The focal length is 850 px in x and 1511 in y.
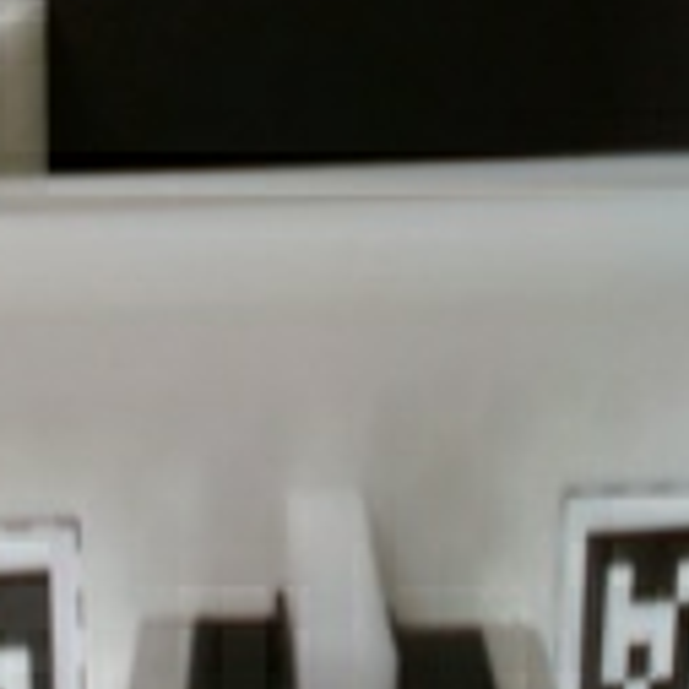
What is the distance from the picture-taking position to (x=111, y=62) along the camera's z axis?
130mm

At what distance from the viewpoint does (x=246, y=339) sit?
10.8cm

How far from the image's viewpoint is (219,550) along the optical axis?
0.113m

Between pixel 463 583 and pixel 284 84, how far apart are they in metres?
0.051

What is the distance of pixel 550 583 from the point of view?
119 millimetres

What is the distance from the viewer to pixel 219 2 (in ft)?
0.427

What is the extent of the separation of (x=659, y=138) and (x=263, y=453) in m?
0.073

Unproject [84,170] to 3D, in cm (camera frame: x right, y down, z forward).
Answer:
(-4.1, -1.5, 13.3)

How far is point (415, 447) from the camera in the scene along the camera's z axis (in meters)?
0.113

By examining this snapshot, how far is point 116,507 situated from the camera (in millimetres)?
110

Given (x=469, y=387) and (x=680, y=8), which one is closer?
(x=469, y=387)

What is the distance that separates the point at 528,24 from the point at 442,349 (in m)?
0.041

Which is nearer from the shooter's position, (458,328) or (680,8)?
(458,328)

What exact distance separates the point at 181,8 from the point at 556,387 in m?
0.064

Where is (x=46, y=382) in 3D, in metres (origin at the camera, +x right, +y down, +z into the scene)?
(-0.037, 0.003, 0.106)

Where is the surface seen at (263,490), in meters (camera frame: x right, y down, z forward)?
(-0.011, 0.011, 0.112)

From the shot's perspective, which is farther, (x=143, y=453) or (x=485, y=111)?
(x=485, y=111)

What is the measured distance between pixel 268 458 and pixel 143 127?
41 millimetres

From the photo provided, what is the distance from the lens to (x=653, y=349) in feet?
0.377

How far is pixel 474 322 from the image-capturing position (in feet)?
0.365
